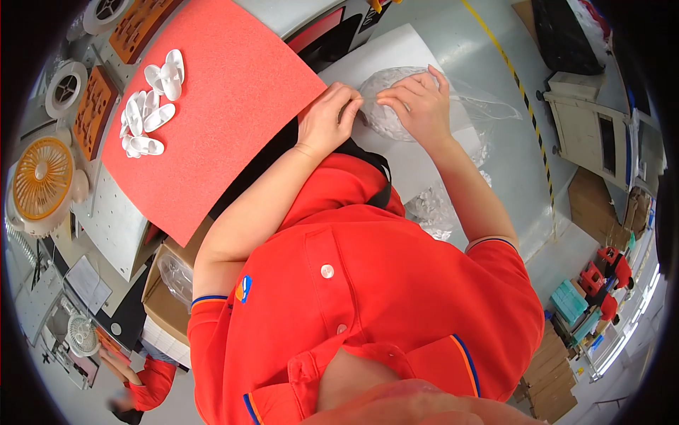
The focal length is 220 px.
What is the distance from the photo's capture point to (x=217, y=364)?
14.3 cm

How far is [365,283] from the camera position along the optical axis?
17.0 centimetres

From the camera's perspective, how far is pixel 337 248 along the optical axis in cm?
18.5

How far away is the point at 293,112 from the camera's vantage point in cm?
24.1

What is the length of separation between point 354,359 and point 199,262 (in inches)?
8.97

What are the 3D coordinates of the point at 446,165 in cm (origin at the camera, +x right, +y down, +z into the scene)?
(15.5, -8.5, 28.3)

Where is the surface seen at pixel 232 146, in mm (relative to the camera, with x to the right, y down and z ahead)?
(-138, -100, 245)

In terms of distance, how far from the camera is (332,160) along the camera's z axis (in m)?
0.34

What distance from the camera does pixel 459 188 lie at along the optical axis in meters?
0.29

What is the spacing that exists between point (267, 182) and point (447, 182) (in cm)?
26.4

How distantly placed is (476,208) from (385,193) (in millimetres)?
152

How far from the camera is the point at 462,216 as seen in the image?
0.31 meters

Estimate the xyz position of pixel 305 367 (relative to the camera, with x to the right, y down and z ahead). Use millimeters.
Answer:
(-25, 106, 135)

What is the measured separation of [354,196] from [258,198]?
0.454 feet

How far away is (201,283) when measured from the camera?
23.0 centimetres

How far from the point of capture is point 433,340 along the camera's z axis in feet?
0.47

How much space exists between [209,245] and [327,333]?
19.7 centimetres
